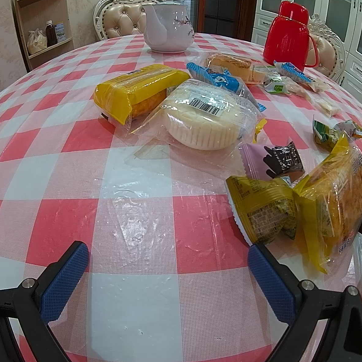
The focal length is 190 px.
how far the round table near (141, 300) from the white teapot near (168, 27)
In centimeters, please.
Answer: 46.9 cm
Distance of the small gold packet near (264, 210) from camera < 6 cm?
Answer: No
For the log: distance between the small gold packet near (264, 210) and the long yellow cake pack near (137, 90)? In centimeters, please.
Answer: 14.6 cm
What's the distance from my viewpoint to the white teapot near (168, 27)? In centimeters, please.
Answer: 32.0 cm
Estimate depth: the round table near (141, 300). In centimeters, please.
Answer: 9.1 cm
